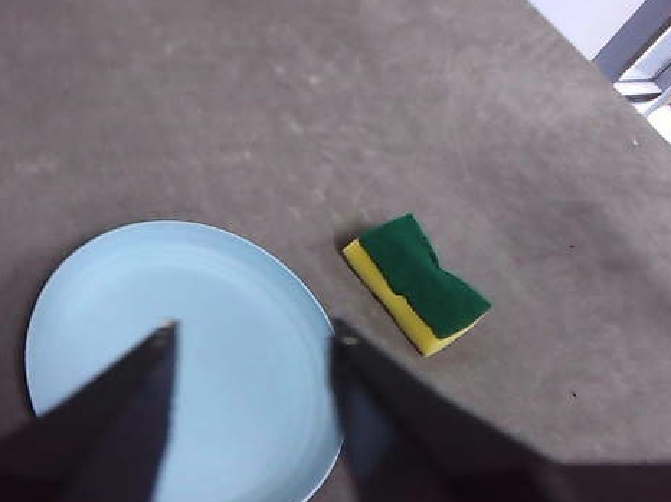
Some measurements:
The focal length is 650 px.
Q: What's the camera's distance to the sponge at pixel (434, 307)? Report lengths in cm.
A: 47.9 cm
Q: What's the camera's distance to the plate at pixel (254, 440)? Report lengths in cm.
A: 39.6 cm
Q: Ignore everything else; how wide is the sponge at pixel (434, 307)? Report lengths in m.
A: 0.053 m
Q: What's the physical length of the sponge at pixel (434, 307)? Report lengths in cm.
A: 10.2 cm
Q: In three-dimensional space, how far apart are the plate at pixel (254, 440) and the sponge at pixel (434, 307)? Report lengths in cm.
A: 17.0 cm
